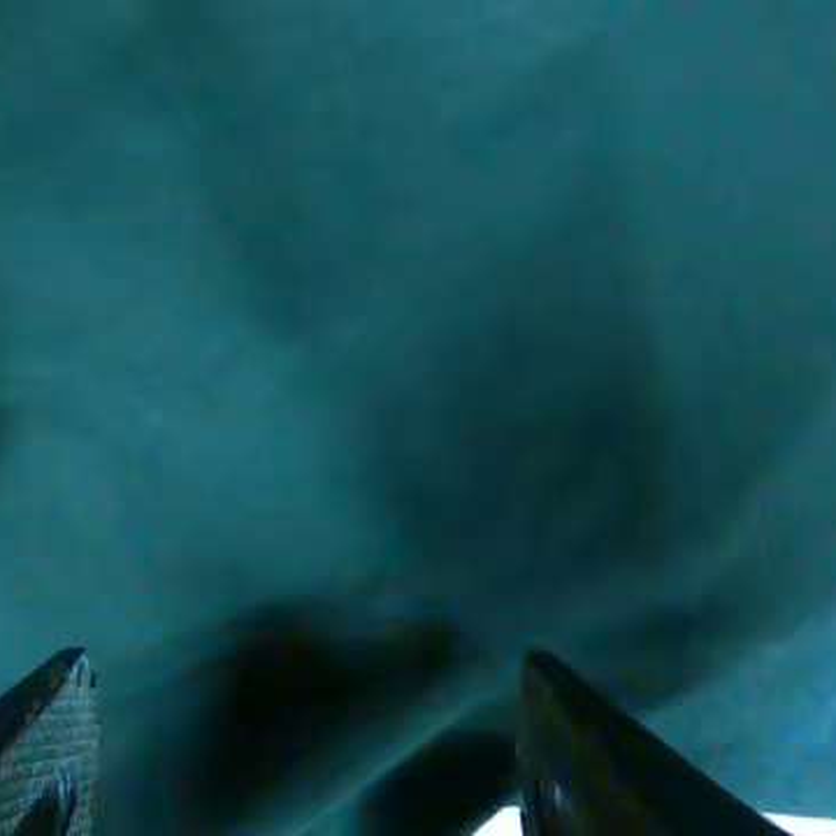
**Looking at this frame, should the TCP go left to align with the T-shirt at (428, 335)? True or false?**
False.

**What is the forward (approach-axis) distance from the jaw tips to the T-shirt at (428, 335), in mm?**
68 mm.

